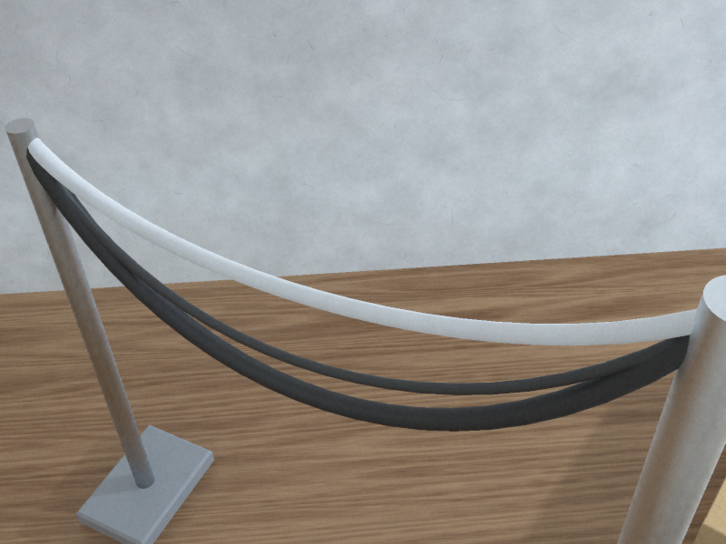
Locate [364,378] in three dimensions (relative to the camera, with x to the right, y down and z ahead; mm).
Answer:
(1, 54, 433)

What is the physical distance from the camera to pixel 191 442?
690 millimetres

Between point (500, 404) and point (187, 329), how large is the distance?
0.18 metres

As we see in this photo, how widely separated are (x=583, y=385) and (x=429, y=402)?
0.36 meters

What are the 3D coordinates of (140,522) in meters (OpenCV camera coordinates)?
(-0.161, 0.182, 0.622)

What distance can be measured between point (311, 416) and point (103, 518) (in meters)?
0.18

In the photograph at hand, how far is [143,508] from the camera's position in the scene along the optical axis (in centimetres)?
63.0

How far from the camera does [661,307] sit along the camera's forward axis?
2.578ft

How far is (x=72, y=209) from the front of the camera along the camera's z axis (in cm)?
45.3

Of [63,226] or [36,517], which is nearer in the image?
[63,226]

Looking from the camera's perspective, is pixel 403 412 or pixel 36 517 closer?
pixel 403 412

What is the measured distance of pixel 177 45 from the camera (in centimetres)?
84.1

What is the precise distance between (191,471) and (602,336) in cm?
40.6

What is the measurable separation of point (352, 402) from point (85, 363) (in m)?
0.39

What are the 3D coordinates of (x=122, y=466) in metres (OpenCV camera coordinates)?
(-0.184, 0.149, 0.657)

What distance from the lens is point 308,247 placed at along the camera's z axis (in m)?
1.03

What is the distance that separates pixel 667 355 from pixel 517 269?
50.2 cm

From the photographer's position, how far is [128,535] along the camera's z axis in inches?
24.19

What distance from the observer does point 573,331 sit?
1.133 ft

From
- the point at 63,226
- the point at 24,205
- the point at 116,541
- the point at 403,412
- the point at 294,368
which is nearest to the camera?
the point at 403,412

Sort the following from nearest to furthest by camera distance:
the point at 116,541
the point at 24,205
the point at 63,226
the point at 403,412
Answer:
1. the point at 403,412
2. the point at 63,226
3. the point at 116,541
4. the point at 24,205

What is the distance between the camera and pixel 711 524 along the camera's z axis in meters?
0.56

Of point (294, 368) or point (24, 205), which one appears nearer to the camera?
point (294, 368)
